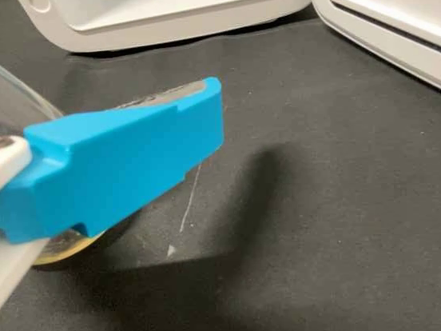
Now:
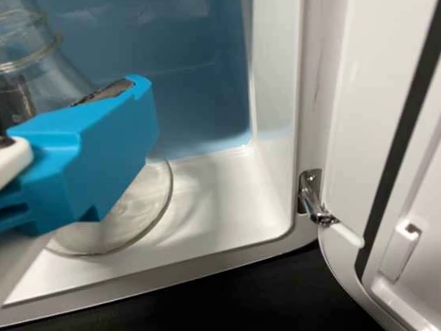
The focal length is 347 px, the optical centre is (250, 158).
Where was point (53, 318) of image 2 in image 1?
[145, 49]
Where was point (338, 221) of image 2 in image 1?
out of view
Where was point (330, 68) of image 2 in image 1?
out of view
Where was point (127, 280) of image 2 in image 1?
[187, 17]
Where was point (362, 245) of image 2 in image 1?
out of view
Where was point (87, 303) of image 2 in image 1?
[165, 37]
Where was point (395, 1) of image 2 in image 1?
out of view
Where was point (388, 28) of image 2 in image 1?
out of view
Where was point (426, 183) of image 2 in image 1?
out of view
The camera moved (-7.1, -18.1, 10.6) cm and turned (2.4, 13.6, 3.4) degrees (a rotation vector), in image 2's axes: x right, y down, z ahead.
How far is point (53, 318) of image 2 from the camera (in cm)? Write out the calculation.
In image 1: (145, 49)
Lens distortion: small
Corrected for the turn = (145, 49) rotated by (-2.4, -13.6, -3.4) degrees = (41, 63)
Shift in y = 63 - 318 = -255 px
Pixels from centre = 63 - 158 = -95 px
Depth = (focal length * move down - pixels from centre * move ahead) / shift = (347 * (-18.1) - (-95) * 10.6) / (-255) = (-6280.7 - (-1007)) / (-255) = -5273.7 / (-255) = 20.7 cm
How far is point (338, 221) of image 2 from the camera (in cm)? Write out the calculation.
In image 1: out of view, so can't triangulate
Depth by eye ~ 17.6 cm
